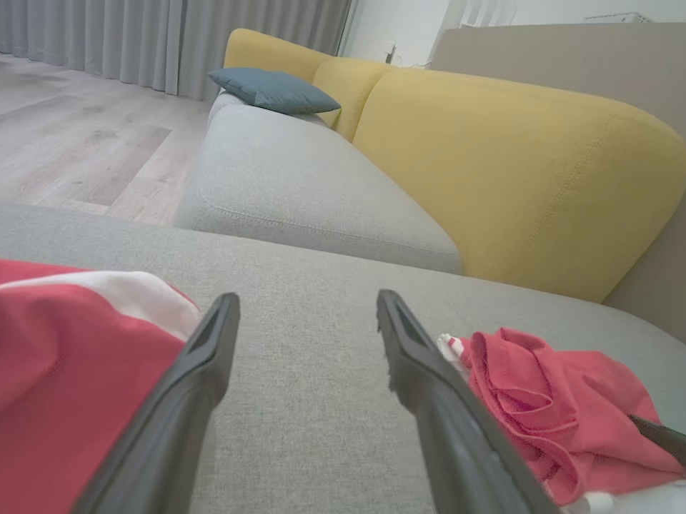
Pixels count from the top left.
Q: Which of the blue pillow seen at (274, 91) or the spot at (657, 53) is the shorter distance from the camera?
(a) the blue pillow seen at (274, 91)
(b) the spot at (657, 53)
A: b
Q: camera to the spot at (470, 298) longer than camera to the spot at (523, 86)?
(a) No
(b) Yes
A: a
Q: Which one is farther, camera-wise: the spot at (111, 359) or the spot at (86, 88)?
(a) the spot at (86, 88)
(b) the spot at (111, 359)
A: a
